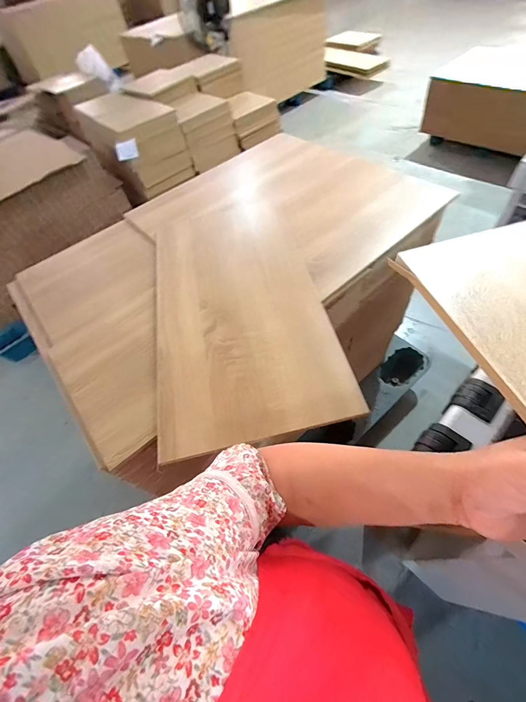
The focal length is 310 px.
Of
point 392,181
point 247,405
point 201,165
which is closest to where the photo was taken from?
point 247,405

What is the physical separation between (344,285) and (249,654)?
65.4cm

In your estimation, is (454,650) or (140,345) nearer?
(140,345)

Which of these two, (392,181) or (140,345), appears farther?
(392,181)

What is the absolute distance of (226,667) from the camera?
0.159 meters

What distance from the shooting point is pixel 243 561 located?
0.232 meters

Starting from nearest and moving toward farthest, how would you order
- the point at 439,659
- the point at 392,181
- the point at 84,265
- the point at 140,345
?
the point at 140,345 < the point at 84,265 < the point at 392,181 < the point at 439,659

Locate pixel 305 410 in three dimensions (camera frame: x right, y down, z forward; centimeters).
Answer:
(7.0, 9.9, 51.8)

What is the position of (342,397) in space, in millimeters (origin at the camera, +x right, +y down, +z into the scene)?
(133, 78, 520)

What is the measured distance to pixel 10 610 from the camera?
0.145 metres

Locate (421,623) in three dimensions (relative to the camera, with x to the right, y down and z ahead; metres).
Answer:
(0.546, 0.937, 1.069)

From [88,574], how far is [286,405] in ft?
1.270

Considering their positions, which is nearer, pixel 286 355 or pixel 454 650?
pixel 286 355

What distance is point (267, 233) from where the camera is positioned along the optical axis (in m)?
0.819

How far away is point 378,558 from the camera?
3.782ft

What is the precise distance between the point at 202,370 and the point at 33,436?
155.5 centimetres

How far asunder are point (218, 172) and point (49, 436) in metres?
1.507

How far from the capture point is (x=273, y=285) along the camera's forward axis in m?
0.702

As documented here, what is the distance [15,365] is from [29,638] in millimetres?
2093

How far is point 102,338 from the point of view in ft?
2.290

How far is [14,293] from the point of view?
783 mm

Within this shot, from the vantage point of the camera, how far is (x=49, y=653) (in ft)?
0.429

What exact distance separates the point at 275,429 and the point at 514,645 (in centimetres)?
116.9
